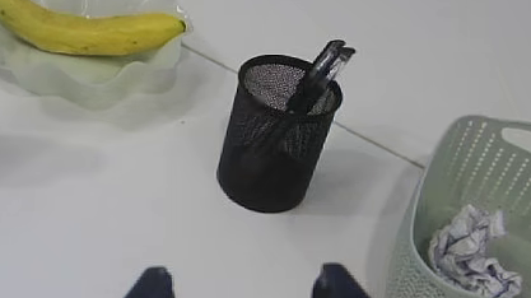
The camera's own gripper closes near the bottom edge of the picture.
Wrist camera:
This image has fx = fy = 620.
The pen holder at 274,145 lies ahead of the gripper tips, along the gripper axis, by 32.8 cm.
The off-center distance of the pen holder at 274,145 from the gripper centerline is 3.1 cm right.
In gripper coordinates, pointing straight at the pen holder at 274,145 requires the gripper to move down.
